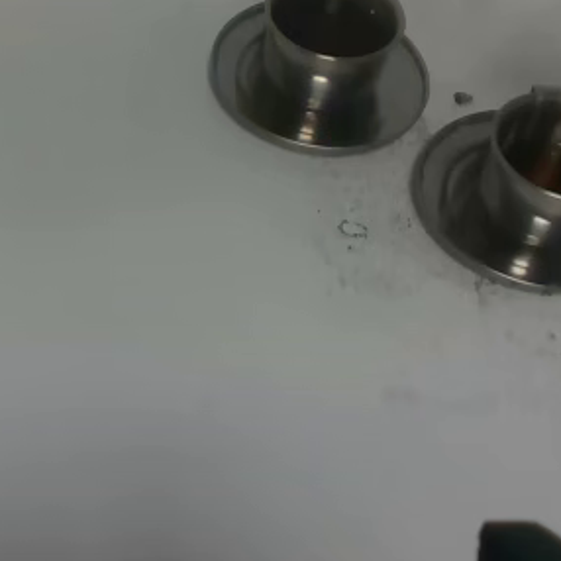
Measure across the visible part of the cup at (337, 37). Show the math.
True span ≈ 5.5 cm
Endpoints: (265, 37), (401, 37)
Span in pixels = 401 - 265 = 136 px
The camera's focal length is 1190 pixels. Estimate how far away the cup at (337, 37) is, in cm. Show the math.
Depth = focal length * true span / span in pixels = 1190 * 5.5 / 136 = 48.1 cm
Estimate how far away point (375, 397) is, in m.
0.422
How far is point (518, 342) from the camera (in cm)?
44.1
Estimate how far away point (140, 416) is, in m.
0.410
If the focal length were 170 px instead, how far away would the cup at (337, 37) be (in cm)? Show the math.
Depth = focal length * true span / span in pixels = 170 * 5.5 / 136 = 6.9 cm
